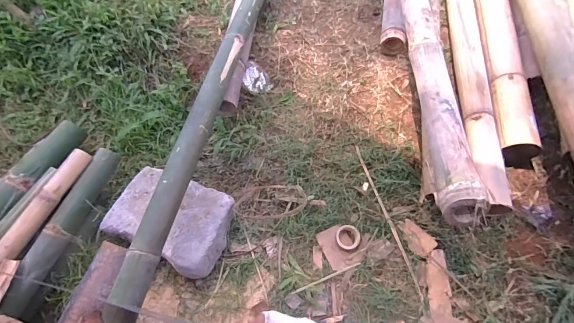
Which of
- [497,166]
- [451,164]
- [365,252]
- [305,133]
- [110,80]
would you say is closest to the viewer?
[451,164]

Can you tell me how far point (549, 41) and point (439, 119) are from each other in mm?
420

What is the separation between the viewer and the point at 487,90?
2.651 feet

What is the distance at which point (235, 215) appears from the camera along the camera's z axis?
0.83m

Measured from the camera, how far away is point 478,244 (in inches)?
29.63

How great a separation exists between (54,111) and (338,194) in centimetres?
86.8

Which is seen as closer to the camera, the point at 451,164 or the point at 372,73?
the point at 451,164

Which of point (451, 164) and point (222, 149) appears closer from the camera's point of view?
point (451, 164)

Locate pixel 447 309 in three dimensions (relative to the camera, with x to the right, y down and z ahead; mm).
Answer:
(341, 314, 723)

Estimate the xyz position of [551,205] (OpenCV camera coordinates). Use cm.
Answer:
(59.1, 9.7, 76.2)

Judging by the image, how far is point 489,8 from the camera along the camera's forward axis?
0.93 m

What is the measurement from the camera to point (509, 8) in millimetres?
897

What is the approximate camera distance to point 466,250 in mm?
755

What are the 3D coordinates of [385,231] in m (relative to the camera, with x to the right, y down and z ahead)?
(0.228, 0.162, 0.792)

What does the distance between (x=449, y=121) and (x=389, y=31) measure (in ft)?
1.50

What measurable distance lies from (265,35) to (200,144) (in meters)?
0.47

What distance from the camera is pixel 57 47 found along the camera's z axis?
1069mm

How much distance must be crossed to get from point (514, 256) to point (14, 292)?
103.0 centimetres

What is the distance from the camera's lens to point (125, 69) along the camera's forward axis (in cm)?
102.6

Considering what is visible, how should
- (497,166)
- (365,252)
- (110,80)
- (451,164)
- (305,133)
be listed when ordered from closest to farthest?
(451,164) → (497,166) → (365,252) → (305,133) → (110,80)

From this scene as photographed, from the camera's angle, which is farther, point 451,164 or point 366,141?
point 366,141

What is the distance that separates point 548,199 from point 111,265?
3.131ft

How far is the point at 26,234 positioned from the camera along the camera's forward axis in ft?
2.34
